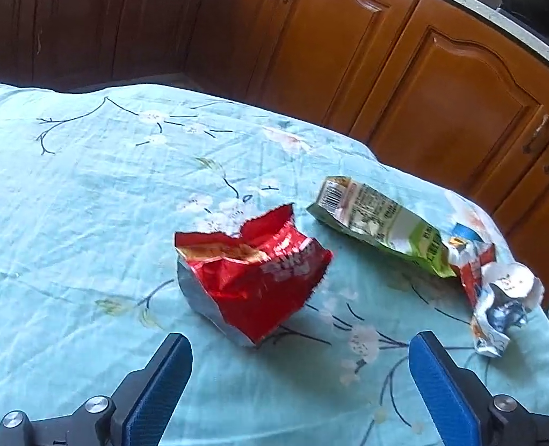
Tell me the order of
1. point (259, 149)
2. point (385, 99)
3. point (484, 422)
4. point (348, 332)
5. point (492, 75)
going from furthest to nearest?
point (385, 99)
point (492, 75)
point (259, 149)
point (348, 332)
point (484, 422)

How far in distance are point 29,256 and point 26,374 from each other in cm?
7.6

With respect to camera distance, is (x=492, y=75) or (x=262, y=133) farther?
(x=492, y=75)

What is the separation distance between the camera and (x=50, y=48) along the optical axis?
853 millimetres

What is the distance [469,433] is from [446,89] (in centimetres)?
79.2

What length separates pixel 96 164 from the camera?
0.790ft

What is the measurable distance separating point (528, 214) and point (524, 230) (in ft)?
0.14

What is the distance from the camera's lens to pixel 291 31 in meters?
0.91

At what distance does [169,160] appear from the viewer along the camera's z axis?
0.885 ft

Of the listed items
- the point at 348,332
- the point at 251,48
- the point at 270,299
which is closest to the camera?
the point at 270,299

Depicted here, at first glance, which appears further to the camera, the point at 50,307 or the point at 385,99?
the point at 385,99

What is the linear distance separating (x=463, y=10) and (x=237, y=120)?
629mm

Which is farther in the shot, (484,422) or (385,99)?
(385,99)

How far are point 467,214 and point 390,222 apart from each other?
0.637 feet

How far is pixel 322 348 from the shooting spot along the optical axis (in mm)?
188

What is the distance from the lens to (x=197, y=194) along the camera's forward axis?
0.821 ft

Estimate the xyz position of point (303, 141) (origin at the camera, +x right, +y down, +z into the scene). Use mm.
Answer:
(31, -88, 353)

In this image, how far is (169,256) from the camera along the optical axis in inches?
7.99

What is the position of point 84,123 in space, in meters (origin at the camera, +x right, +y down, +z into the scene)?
(-0.181, -0.096, 0.271)

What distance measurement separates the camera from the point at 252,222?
18.5 cm

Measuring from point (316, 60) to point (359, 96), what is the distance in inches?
6.90

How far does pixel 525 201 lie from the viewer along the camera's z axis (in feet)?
2.00

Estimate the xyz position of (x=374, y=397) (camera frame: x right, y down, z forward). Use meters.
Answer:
(0.058, 0.103, 0.173)
